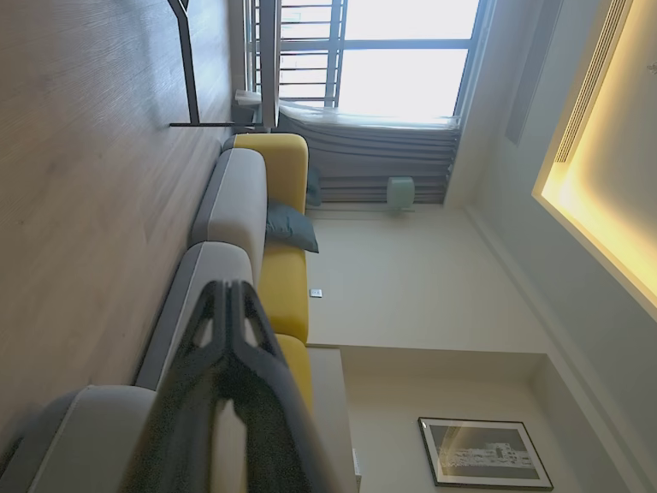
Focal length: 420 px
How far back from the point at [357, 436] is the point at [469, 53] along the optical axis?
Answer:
Around 1.10 meters
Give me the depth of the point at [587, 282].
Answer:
Around 2.75 meters
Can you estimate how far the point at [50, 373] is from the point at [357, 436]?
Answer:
Around 1.99 meters
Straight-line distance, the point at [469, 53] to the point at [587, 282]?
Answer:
Around 1.97 meters
